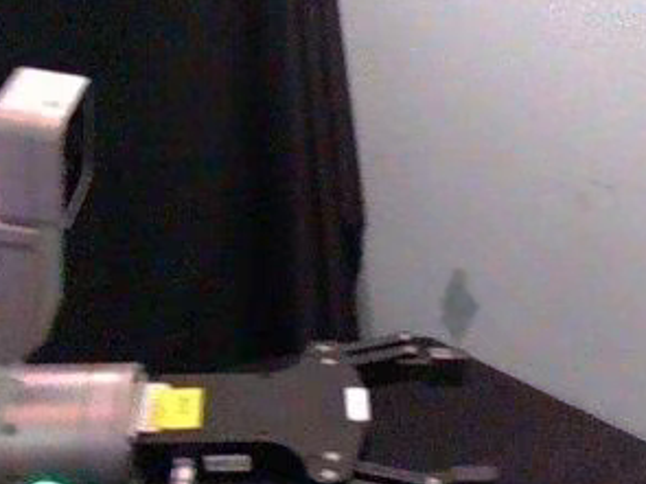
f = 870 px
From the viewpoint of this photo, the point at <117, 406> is 0.362m away.
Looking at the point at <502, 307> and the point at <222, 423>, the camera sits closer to the point at <222, 423>.
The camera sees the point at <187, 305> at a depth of 1.007m.
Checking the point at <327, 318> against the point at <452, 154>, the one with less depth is the point at <452, 154>.
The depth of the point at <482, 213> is 0.788m.
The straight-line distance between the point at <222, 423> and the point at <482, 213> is 0.475m.
